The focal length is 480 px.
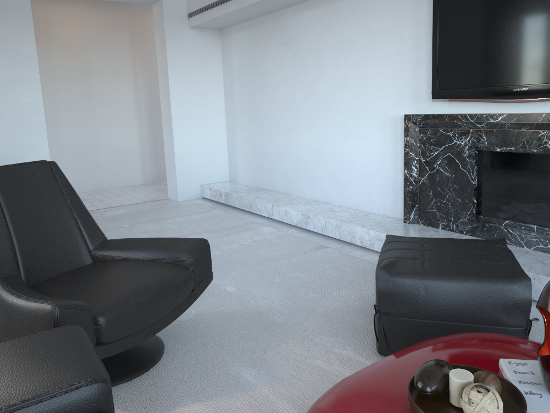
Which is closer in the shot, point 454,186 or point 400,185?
point 454,186

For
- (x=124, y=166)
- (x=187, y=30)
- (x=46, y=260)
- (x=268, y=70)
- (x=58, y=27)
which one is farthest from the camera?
(x=124, y=166)

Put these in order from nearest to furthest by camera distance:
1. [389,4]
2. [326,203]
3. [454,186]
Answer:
[454,186]
[389,4]
[326,203]

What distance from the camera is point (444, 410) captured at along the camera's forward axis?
103 cm

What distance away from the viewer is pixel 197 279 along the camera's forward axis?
2.06m

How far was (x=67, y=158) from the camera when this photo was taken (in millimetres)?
6152

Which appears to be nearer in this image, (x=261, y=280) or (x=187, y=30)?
(x=261, y=280)

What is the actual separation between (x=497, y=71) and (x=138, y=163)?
5.13m

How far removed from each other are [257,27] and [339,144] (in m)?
1.65

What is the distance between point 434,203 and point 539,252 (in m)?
0.74

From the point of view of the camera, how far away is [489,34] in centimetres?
265

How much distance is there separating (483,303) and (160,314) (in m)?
1.21

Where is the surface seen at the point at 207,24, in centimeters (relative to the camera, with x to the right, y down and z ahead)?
(-71, -172, 503)

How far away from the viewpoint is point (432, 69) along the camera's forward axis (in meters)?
2.98

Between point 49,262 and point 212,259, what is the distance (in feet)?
4.41

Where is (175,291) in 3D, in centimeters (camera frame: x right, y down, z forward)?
(-40, 42, 191)

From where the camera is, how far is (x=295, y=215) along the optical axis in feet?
13.0

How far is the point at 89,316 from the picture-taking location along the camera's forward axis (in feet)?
5.14

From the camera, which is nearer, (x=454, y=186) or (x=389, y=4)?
(x=454, y=186)

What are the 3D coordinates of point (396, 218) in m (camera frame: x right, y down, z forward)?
(0.91, 0.23, 3.55)

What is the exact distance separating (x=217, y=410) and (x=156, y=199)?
4134mm

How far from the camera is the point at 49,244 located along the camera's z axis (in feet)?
6.72

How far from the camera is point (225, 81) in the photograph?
17.9 feet
